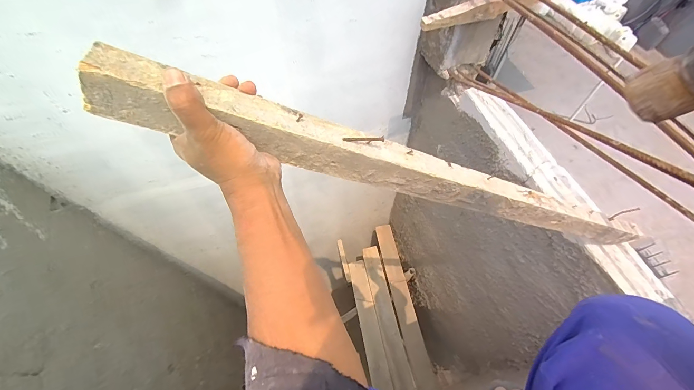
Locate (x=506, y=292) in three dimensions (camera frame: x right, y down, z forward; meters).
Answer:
(0.577, 0.352, 1.132)

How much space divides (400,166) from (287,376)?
24.3cm

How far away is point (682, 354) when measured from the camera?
275mm

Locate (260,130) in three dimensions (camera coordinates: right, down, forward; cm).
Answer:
(-8.2, -6.1, 29.8)

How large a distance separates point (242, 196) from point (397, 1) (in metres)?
0.864

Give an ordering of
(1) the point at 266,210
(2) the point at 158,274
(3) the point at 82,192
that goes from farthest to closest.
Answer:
(2) the point at 158,274
(3) the point at 82,192
(1) the point at 266,210

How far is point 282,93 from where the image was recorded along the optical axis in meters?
1.024

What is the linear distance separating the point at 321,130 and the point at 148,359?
1.369 m

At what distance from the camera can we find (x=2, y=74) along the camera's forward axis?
0.731m

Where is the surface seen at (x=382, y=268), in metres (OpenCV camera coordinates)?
(0.226, 0.467, 1.986)

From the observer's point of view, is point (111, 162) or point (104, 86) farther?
point (111, 162)

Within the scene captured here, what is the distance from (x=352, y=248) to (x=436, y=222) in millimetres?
961

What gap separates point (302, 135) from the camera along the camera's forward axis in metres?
0.313

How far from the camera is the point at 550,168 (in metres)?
0.854

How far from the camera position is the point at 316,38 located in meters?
0.914

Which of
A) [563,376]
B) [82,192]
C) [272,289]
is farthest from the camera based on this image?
[82,192]

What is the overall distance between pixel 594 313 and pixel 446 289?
1.390 meters

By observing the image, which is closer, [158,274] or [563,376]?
[563,376]

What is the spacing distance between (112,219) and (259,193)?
1.333m

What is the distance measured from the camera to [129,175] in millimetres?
1127

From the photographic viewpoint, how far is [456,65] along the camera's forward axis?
101.4 cm

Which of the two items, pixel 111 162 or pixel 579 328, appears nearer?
pixel 579 328

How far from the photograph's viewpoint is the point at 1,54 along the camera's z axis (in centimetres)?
70.0
